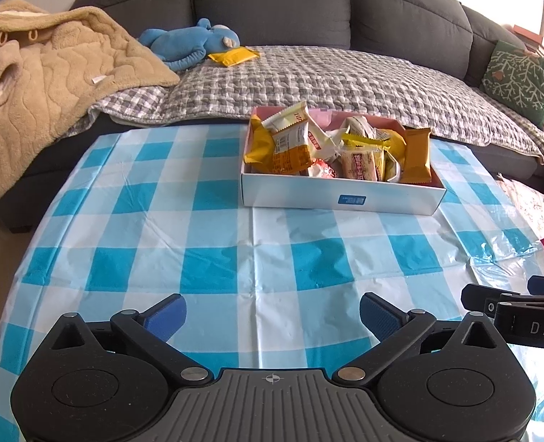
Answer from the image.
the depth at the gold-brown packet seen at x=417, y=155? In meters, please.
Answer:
0.315 m or so.
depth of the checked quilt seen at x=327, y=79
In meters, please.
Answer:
That's 0.485 m.
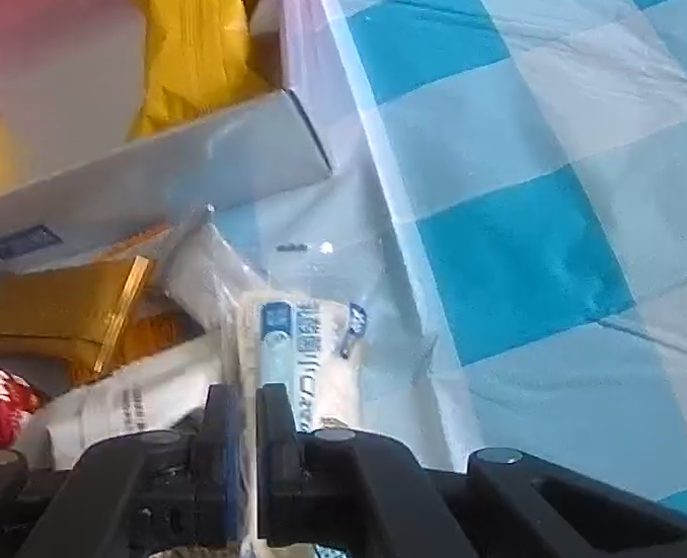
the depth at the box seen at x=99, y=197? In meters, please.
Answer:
0.263 m or so.
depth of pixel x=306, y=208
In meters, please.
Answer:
That's 0.266 m.
